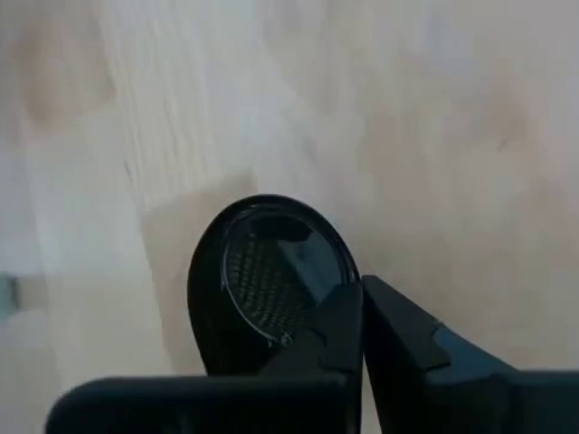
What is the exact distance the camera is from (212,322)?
119 mm

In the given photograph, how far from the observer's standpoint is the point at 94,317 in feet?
0.511

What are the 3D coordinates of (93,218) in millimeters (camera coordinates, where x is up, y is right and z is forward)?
(-1, -79, 163)

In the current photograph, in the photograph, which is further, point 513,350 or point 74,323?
point 74,323

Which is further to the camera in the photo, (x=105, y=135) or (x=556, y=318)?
(x=105, y=135)

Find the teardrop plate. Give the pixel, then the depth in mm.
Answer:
(262, 283), 116 mm

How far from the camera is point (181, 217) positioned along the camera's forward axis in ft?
0.499

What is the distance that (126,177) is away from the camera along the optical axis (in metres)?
0.162

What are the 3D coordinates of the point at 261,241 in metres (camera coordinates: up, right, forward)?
(-0.007, -0.008, 0.117)

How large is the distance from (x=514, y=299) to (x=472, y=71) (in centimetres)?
7.8

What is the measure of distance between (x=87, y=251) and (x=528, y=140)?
168mm

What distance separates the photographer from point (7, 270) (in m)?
0.171

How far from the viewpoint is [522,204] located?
12.0cm

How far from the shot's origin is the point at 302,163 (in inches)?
5.61

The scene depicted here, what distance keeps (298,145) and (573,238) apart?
96 millimetres

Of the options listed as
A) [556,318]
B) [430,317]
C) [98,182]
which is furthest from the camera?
[98,182]

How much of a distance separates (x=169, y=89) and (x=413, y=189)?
4.16 inches

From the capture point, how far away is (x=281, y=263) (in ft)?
0.377
